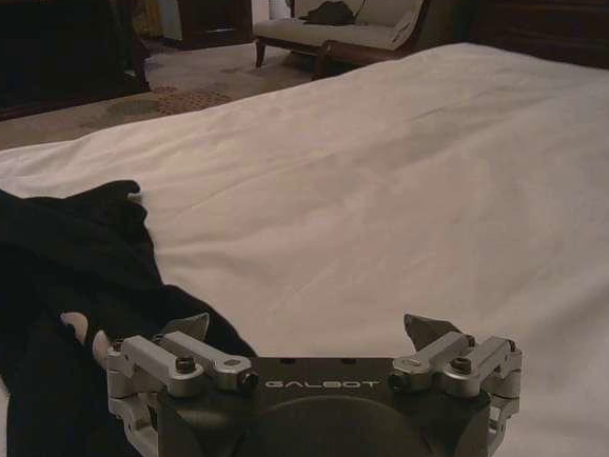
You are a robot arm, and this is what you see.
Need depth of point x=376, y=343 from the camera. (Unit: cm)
32.8 centimeters
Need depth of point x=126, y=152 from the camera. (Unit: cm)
60.5 centimeters
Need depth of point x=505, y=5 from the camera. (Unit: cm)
239.4 centimeters
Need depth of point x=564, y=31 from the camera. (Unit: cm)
225.7 centimeters
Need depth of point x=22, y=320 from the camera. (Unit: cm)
30.5 centimeters
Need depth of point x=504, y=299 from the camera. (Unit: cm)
36.0 centimeters
